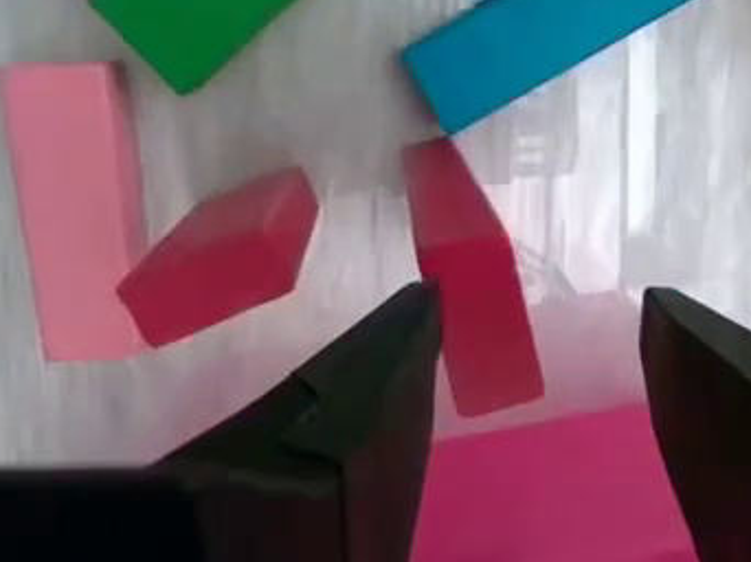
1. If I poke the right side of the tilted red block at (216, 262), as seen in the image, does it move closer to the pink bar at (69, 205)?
Yes
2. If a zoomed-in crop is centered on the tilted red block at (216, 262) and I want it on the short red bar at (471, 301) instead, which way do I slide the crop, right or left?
Right
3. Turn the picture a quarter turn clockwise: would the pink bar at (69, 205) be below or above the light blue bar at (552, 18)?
Above
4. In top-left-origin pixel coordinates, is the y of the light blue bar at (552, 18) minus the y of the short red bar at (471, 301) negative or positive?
Negative
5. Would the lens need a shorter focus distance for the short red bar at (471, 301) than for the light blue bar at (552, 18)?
Yes
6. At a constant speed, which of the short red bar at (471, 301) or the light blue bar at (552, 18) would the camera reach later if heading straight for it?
The light blue bar
